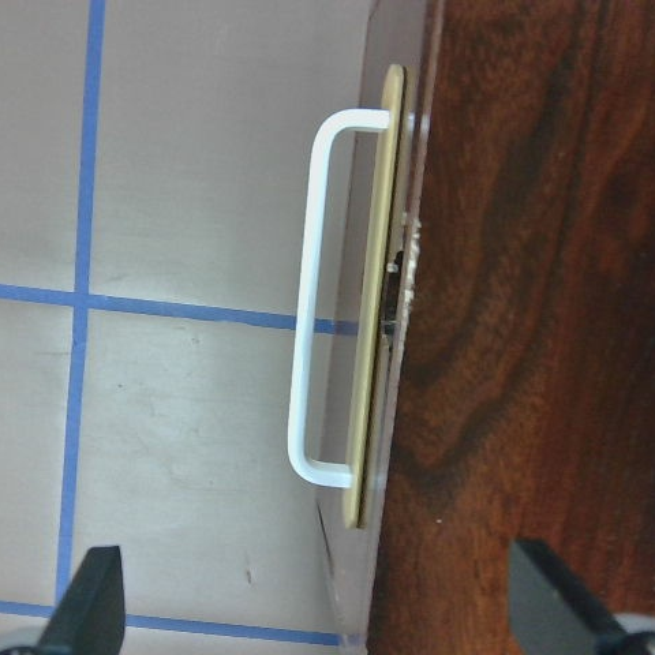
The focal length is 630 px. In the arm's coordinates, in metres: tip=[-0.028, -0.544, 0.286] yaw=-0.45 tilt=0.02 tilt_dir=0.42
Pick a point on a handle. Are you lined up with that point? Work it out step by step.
Handle: at (329, 474)
Where the gripper would land: (288, 429)
Error right in the picture ~ 0.019 m
Error up in the picture ~ -0.022 m
Picture right, in the arm's axes = (cos(yaw), sin(yaw)) = (cos(-0.45), sin(-0.45)) = (0.900, -0.435)
Picture up, in the arm's axes = (-sin(yaw), cos(yaw)) = (0.435, 0.900)
Move = error right * picture right + error up * picture up = 0.019 * (0.900, -0.435) + (-0.022) * (0.435, 0.900) = (0.008, -0.028) m
Goal = tip + move = (-0.028, -0.544) + (0.008, -0.028) = (-0.020, -0.572) m
Distance to move = sqrt(0.008**2 + (-0.028)**2) = 0.029 m
Lined up (within 0.02 m)? 0.029 >= 0.02, so no
